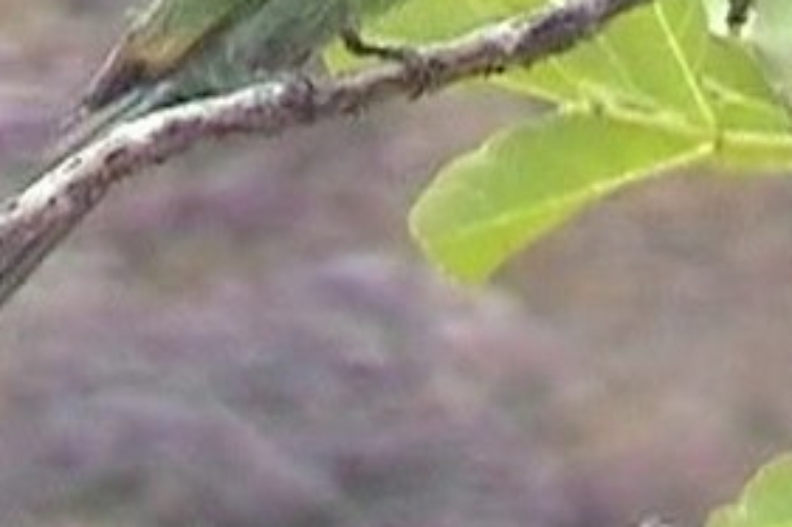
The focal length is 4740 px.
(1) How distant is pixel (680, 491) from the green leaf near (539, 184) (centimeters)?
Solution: Between the green leaf near (539, 184) and pixel (680, 491), the distance is 52.8 cm.
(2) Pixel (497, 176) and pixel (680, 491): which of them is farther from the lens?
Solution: Of pixel (497, 176) and pixel (680, 491), the more remote from the camera is pixel (680, 491).
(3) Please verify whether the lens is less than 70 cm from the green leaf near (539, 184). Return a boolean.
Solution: False
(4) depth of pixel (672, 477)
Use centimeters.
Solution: In camera coordinates, pixel (672, 477) has a depth of 147.1 cm.
